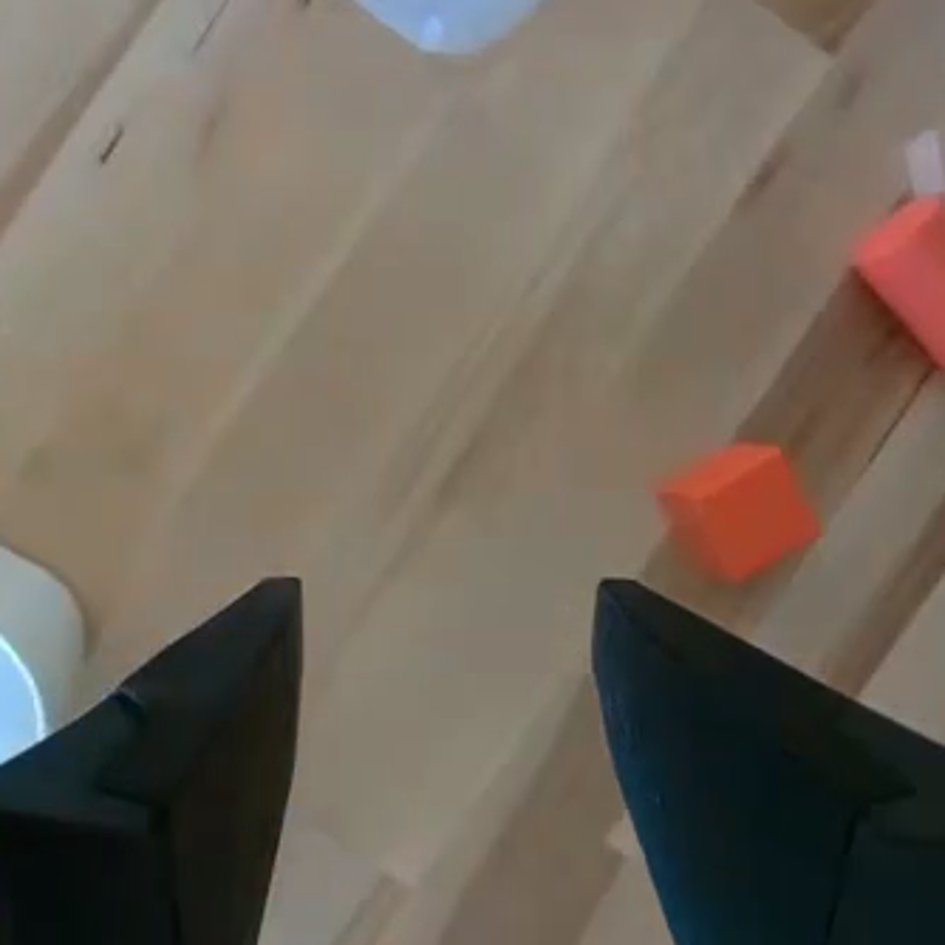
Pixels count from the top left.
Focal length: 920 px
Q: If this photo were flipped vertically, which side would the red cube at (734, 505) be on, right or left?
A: Right.
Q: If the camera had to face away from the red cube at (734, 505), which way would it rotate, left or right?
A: Left.
